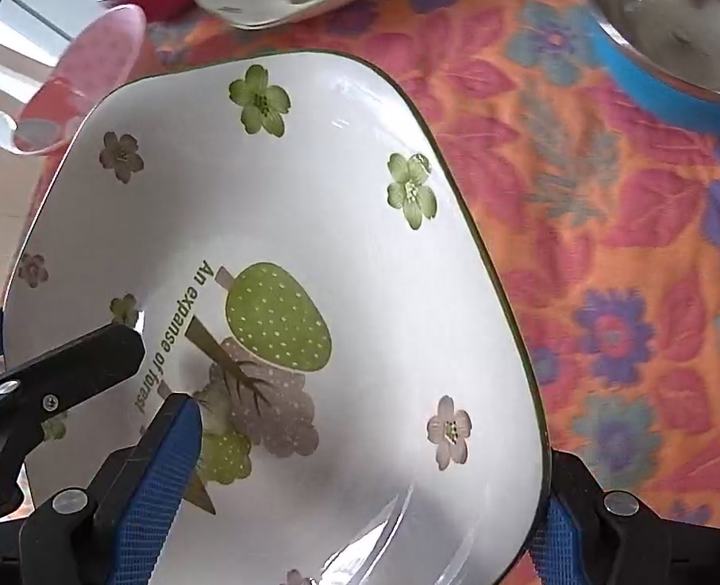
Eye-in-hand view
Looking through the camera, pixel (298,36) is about 12.2 inches away.
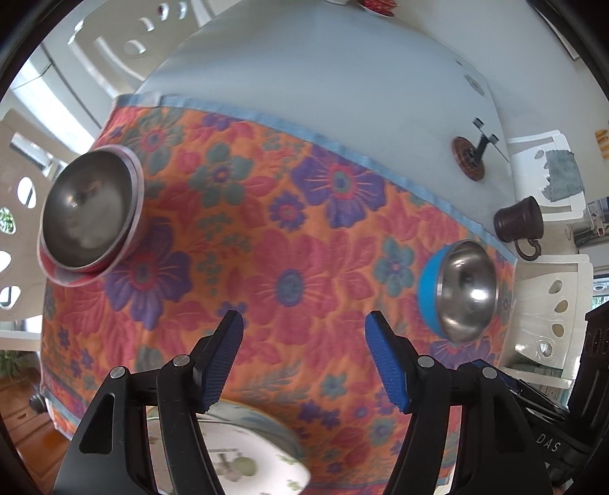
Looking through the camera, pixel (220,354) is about 3.5 inches away.
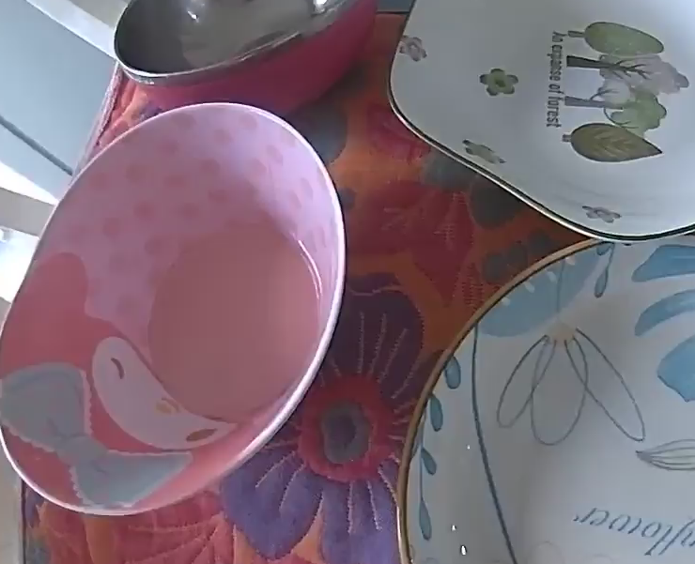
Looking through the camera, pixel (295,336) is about 8.4 inches away.
